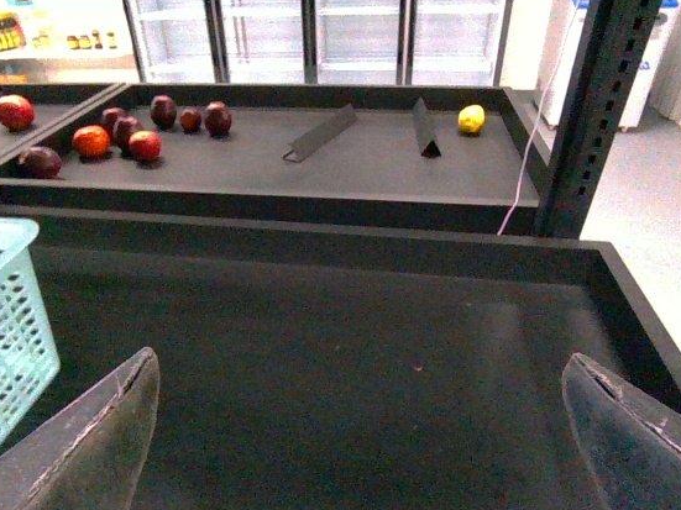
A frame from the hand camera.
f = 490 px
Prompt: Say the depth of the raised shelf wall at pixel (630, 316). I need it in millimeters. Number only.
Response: 642

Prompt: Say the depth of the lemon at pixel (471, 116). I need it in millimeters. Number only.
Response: 1312

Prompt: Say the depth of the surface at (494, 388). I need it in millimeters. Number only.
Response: 614

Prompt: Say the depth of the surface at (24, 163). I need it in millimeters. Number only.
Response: 1076

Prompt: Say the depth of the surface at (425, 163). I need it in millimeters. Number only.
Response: 1169

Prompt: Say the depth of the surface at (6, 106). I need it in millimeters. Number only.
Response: 1389

